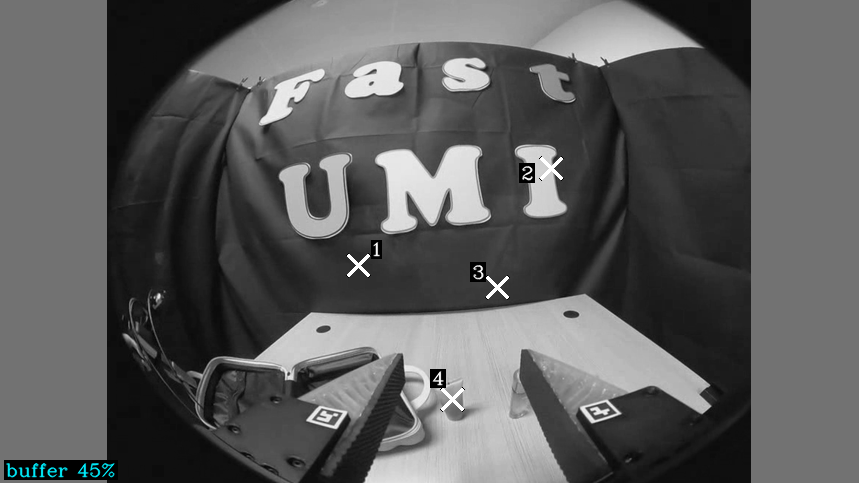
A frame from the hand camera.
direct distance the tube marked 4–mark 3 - 21.8 inches.
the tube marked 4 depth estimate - 12.2 inches.
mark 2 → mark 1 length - 32.4 inches.
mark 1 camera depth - 31.8 inches.
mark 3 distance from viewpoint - 31.9 inches.
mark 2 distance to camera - 31.1 inches.
